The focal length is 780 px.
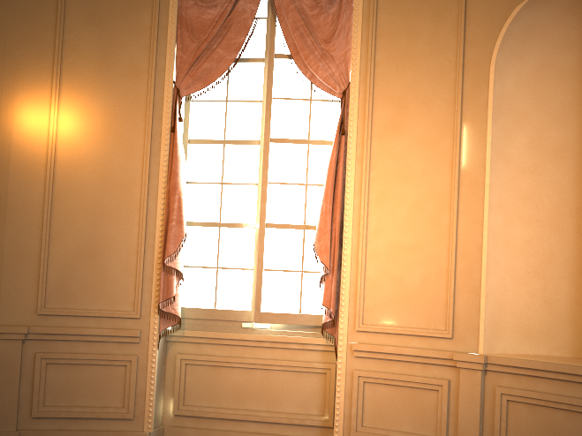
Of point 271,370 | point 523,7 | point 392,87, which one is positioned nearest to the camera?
point 523,7

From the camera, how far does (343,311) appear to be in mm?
5313

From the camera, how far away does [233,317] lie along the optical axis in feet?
18.9

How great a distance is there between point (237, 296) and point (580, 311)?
2.43m

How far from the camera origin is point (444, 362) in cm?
488

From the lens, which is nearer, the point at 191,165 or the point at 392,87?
the point at 392,87

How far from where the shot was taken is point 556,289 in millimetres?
4856

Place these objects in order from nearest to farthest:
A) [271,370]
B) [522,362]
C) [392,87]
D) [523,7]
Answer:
[522,362] → [523,7] → [392,87] → [271,370]

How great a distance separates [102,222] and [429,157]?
7.76 ft

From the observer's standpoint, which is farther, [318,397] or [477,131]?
[318,397]

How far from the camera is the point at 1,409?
544cm

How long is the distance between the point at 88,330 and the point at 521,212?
3.07 meters

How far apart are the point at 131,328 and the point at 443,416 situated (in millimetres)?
2287

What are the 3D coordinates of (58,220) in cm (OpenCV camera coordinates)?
(-163, 2, 566)

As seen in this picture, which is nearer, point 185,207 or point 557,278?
point 557,278

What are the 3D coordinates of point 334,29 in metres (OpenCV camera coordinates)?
(0.31, -1.32, 5.54)

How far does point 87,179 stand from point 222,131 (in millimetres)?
1033

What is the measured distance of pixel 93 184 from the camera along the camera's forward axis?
5704 millimetres

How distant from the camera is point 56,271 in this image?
5628 millimetres

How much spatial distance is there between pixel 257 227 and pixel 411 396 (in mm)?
1684

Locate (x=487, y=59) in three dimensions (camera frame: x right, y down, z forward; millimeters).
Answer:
(1242, -1005, 4919)

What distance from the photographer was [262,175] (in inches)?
224

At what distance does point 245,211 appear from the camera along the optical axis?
5.84m
